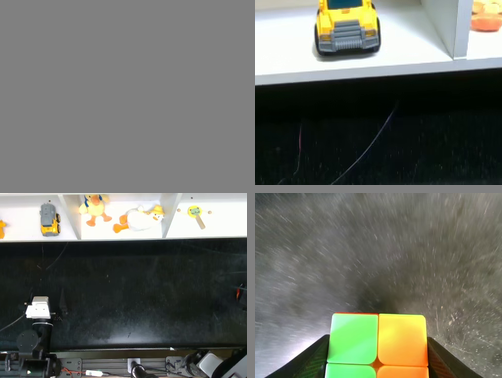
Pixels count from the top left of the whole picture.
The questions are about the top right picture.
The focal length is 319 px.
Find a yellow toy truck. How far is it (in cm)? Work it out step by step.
Pixel: (347, 15)
Opposite edges: (317, 12), (374, 8)
Size in pixels = sqrt((374 - 317)^2 + (12 - 8)^2) = 57 px
Actual size: about 5.1 cm
Distance from the camera = focal length * actual size / size in pixels = 319 * 5.1 / 57 = 28.5 cm
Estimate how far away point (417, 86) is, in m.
0.441
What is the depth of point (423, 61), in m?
0.287
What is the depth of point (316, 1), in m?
0.460
